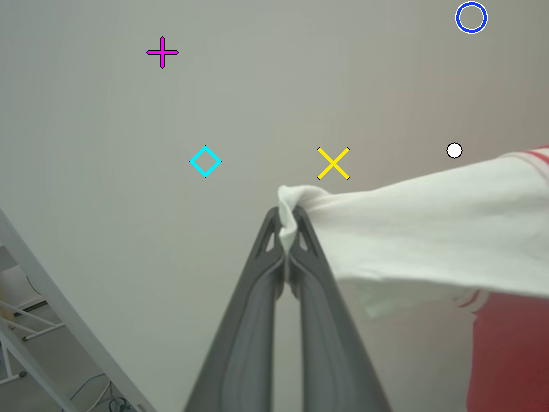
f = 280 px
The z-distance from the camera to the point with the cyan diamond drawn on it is thirty-one centimetres.
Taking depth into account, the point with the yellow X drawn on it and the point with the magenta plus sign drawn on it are twenty-one centimetres apart.
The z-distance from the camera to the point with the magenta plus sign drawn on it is twenty-seven centimetres.
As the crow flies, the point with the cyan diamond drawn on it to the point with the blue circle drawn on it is thirty-two centimetres.
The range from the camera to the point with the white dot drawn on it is twenty-nine centimetres.
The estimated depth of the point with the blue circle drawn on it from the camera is twenty-seven centimetres.
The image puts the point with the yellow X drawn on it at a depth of twenty-nine centimetres.
